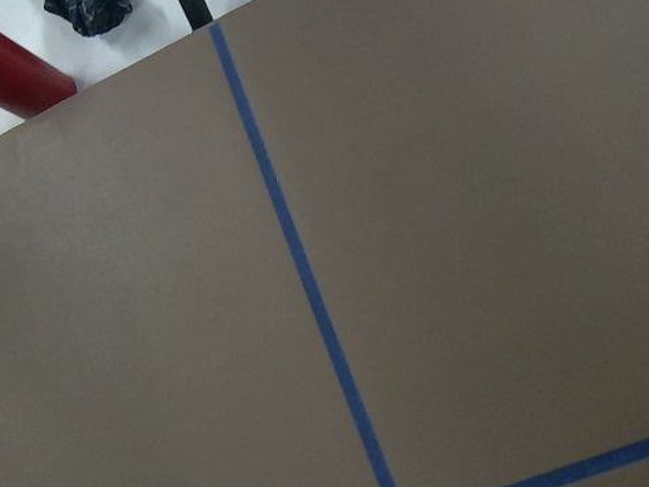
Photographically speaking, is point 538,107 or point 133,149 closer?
point 538,107

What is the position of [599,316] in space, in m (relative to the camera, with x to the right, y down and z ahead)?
(0.166, 0.044, 0.388)

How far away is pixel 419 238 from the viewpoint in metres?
0.427

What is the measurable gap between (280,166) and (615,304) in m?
0.241

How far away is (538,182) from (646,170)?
0.064 metres

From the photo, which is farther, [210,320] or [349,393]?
[210,320]

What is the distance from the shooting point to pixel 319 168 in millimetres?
457

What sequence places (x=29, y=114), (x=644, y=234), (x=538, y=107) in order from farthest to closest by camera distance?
(x=29, y=114)
(x=538, y=107)
(x=644, y=234)

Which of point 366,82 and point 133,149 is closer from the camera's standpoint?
point 366,82

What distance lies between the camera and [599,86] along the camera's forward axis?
41.4 centimetres

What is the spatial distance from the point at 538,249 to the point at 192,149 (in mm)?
263

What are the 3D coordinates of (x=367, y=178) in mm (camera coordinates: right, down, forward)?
(30, -46, 445)

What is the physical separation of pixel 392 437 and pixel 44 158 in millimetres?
358

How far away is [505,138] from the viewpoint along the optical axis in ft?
1.391

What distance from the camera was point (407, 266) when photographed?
16.78 inches

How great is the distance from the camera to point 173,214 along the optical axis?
0.482 m

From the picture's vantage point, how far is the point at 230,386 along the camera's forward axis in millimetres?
445

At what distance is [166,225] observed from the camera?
482 mm

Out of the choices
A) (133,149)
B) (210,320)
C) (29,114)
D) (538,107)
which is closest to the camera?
(538,107)

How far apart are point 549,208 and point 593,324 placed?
0.077 metres

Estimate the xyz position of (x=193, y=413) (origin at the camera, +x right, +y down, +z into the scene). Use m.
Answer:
(-0.092, 0.120, 0.449)

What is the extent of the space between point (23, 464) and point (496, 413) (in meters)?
0.348

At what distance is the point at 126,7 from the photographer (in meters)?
0.628
